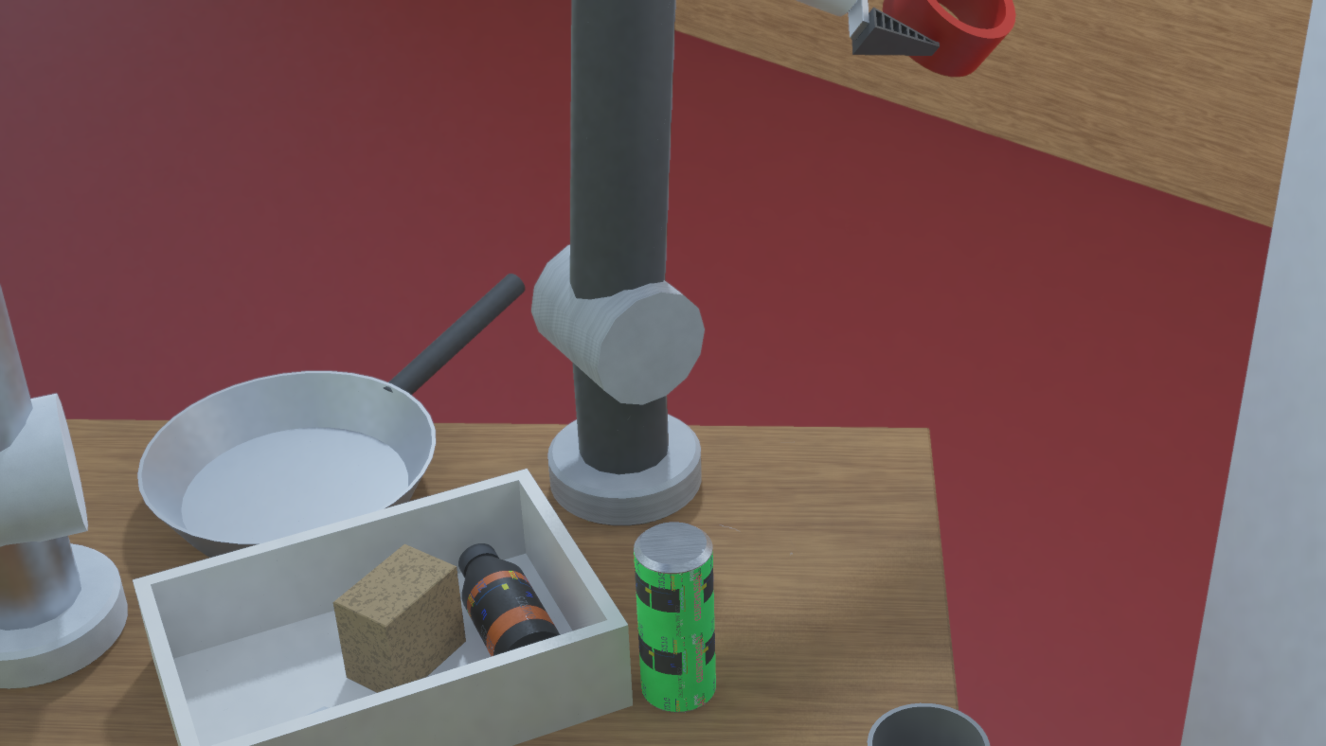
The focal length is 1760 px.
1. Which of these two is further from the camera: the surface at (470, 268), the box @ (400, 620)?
the surface at (470, 268)
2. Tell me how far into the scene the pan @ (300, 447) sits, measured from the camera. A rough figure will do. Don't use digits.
one hundred fifty-one centimetres
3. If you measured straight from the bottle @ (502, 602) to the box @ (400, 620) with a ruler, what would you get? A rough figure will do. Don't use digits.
eight centimetres
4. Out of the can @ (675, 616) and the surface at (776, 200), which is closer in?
the can @ (675, 616)
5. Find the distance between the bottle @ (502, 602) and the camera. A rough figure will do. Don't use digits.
one hundred twenty-six centimetres
